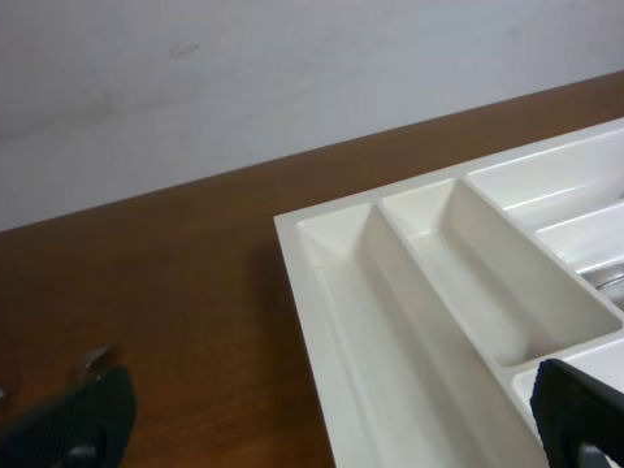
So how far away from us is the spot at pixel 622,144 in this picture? 395 mm
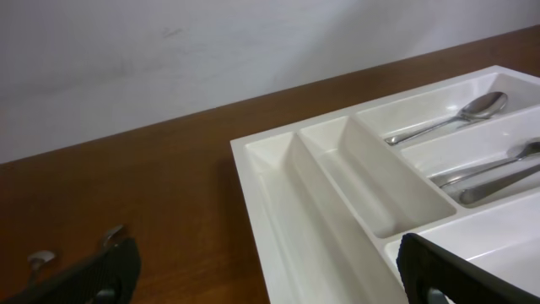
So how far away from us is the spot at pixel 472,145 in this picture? 330 mm
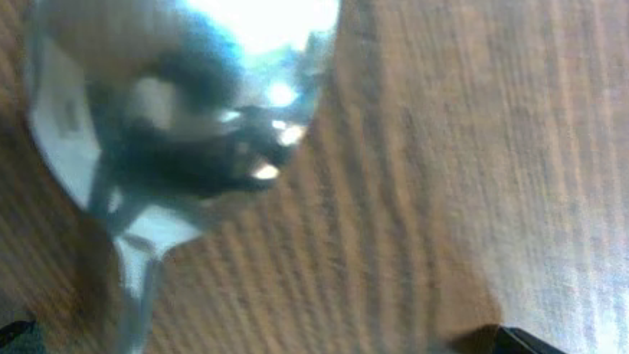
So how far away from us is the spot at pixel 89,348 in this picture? 93 mm
